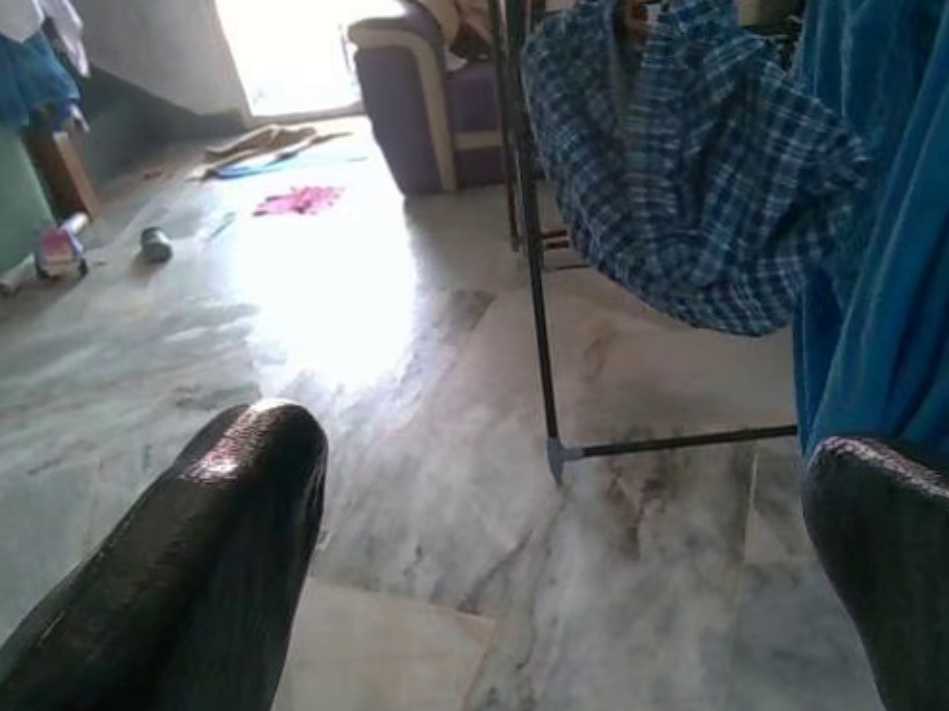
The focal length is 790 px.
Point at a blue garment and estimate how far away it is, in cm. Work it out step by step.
Position in the image: (704, 179)
Endpoints: (558, 16), (800, 287)
Size in pixels = √((800 − 558)² + (287 − 16)²) = 363 px
Actual size ≈ 28.3 cm
Depth = focal length × actual size ÷ size in pixels = 790 × 28.3 ÷ 363 = 61.6 cm
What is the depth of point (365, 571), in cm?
112.1
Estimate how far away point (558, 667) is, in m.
0.97
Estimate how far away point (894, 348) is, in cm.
69.9
